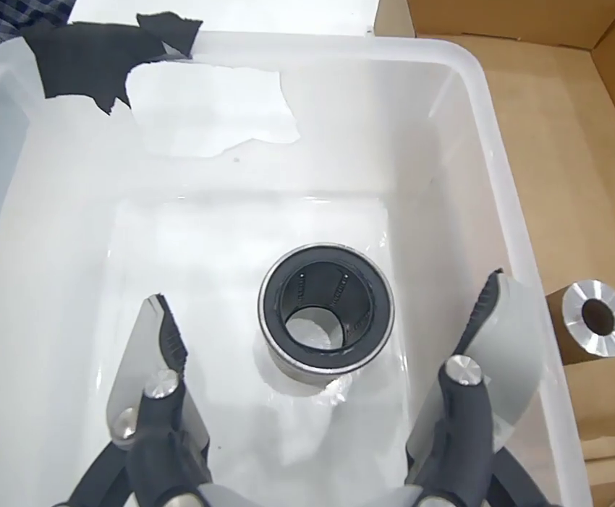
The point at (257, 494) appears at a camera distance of 157 millimetres.
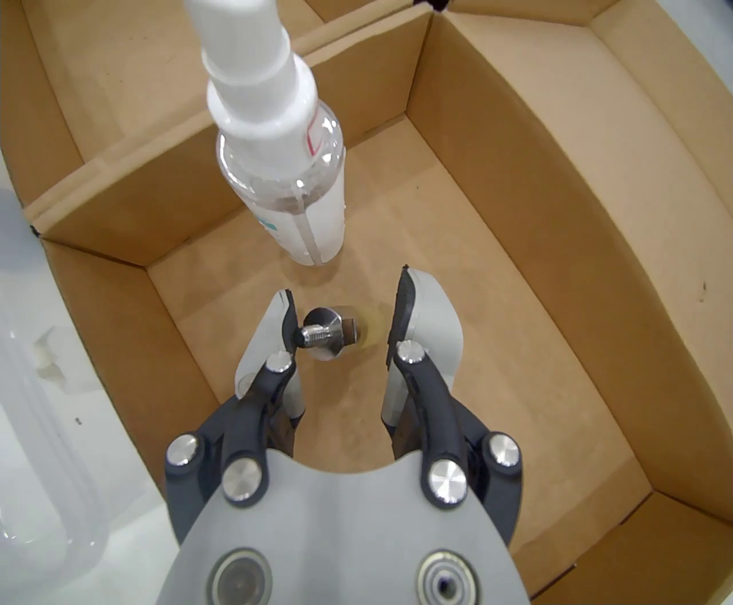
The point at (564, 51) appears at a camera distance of 155 millimetres.
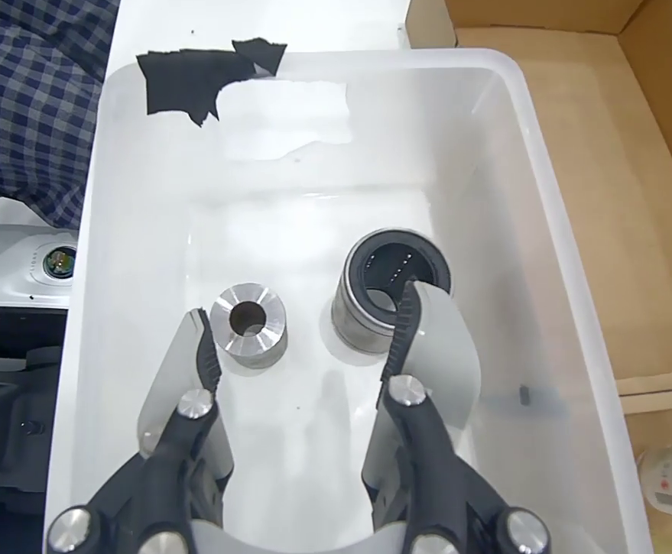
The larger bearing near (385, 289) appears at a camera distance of 201 millimetres.
